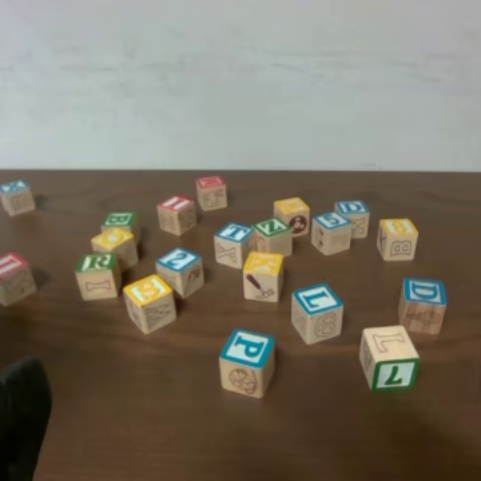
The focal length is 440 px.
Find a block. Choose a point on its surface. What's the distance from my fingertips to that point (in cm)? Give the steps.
Where the fingertips would meet: pixel (263, 398), depth ≈ 9.5 cm
Block: pixel (246, 361), depth ≈ 28.0 cm
Forward = object depth − fingertip depth = 28.0 − 9.5 = 18.5 cm
Right of the fingertips ≈ -1.1 cm
Down from the fingertips ≈ 4.4 cm
Distance = √(forward² + right² + down²) = √(18.5² + (-1.1)² + 4.4²) = 19.0 cm
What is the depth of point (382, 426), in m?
0.27
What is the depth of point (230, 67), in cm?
55.8
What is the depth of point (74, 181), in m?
0.61
